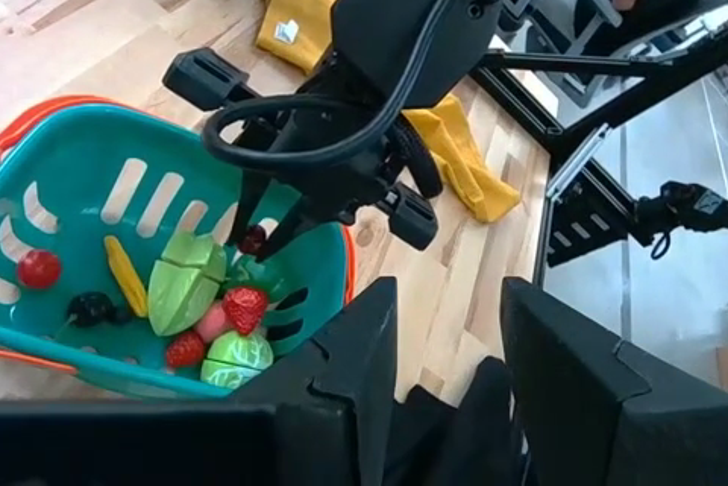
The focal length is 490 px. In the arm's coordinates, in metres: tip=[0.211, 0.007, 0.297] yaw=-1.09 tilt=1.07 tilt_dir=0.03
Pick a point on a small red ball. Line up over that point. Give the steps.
Small red ball: at (37, 272)
Spot straight below the gripper: (134, 448)
Gap right in the image ≈ -0.089 m
Gap up in the image ≈ 0.096 m
Image right, in the arm's axes = (cos(yaw), sin(yaw)) = (cos(-1.09), sin(-1.09)) = (0.462, -0.887)
Image up, in the arm's axes = (-sin(yaw), cos(yaw)) = (0.887, 0.462)
Move = gap right * image right + gap up * image up = -0.089 * (0.462, -0.887) + 0.096 * (0.887, 0.462) = (0.044, 0.123) m
Target = tip + move = (0.211, 0.007) + (0.044, 0.123) = (0.255, 0.130) m
Length of the move = sqrt(0.044^2 + 0.123^2) = 0.131 m
Already lined up (within 0.02 m)? 0.131 >= 0.02, so no
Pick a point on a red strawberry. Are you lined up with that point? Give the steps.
Red strawberry: at (246, 301)
Spot straight below the gripper: (134, 448)
Gap right in the image ≈ 0.037 m
Gap up in the image ≈ 0.096 m
Image right, in the arm's axes = (cos(yaw), sin(yaw)) = (cos(-1.09), sin(-1.09)) = (0.462, -0.887)
Image up, in the arm's axes = (-sin(yaw), cos(yaw)) = (0.887, 0.462)
Move = gap right * image right + gap up * image up = 0.037 * (0.462, -0.887) + 0.096 * (0.887, 0.462) = (0.102, 0.012) m
Target = tip + move = (0.211, 0.007) + (0.102, 0.012) = (0.313, 0.019) m
Length of the move = sqrt(0.102^2 + 0.012^2) = 0.103 m
Lined up (within 0.02 m)? 0.103 >= 0.02, so no
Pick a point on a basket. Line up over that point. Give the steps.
Basket: at (64, 196)
Spot straight below the gripper: (134, 448)
Gap right in the image ≈ -0.093 m
Gap up in the image ≈ 0.155 m
Image right, in the arm's axes = (cos(yaw), sin(yaw)) = (cos(-1.09), sin(-1.09)) = (0.462, -0.887)
Image up, in the arm's axes = (-sin(yaw), cos(yaw)) = (0.887, 0.462)
Move = gap right * image right + gap up * image up = -0.093 * (0.462, -0.887) + 0.155 * (0.887, 0.462) = (0.095, 0.154) m
Target = tip + move = (0.211, 0.007) + (0.095, 0.154) = (0.306, 0.161) m
Length of the move = sqrt(0.095^2 + 0.154^2) = 0.181 m
Already lined up (within 0.02 m)? 0.181 >= 0.02, so no
